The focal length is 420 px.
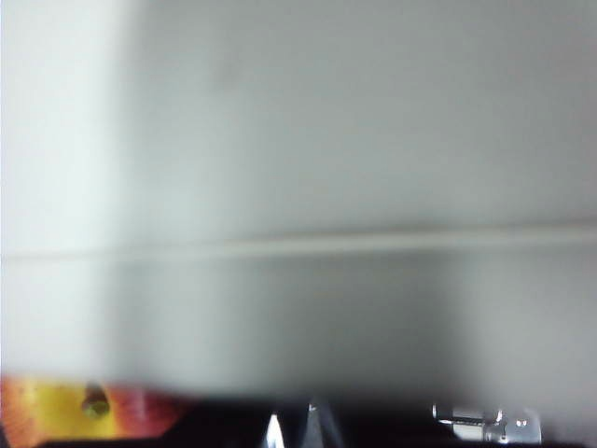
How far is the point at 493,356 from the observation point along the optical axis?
17.3 centimetres

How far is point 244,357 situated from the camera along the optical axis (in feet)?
0.824

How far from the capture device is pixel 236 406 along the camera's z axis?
0.075 meters

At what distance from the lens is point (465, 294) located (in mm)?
178

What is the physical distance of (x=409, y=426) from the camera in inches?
2.69

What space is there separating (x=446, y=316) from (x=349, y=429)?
121mm

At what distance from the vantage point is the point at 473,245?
17.5cm

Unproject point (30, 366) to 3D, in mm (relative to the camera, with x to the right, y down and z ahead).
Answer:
(-126, 66, 193)

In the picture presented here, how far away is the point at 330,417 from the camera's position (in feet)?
0.303

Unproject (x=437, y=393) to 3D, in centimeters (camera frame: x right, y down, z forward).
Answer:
(5.3, 6.9, 17.1)

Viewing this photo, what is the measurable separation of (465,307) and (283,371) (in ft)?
0.382

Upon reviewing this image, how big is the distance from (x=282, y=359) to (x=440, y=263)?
11.0 cm

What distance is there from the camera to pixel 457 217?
0.589 feet

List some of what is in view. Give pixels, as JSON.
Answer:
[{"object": "apple", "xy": [66, 410]}]
